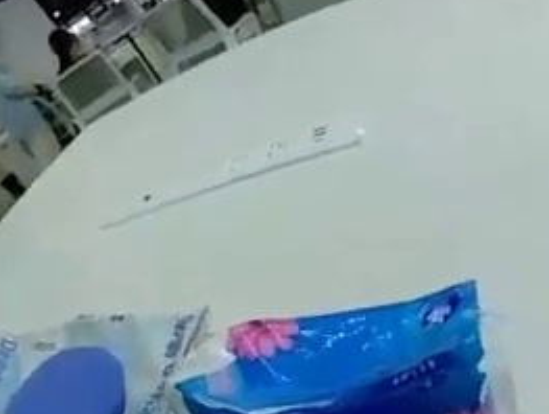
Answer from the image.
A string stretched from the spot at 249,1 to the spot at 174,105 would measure 2.254 m.
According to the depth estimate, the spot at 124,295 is 0.326 m from the camera.
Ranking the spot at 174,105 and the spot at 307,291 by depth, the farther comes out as the spot at 174,105.
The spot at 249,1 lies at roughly 2.680 m from the camera.
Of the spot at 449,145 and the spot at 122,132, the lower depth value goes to the spot at 449,145.
